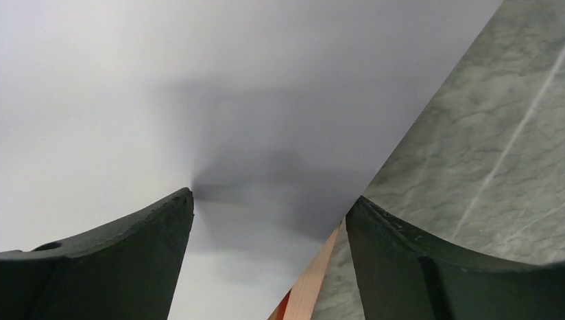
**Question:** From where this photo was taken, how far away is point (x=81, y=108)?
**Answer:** I'd estimate 13.6cm.

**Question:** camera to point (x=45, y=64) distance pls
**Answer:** 12.9cm or so.

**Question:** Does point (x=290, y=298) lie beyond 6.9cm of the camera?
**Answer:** Yes

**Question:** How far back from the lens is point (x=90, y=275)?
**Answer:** The depth is 6.8cm.

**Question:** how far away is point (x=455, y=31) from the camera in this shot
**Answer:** 12.9cm or so.

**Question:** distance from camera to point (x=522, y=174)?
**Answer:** About 16.9cm.

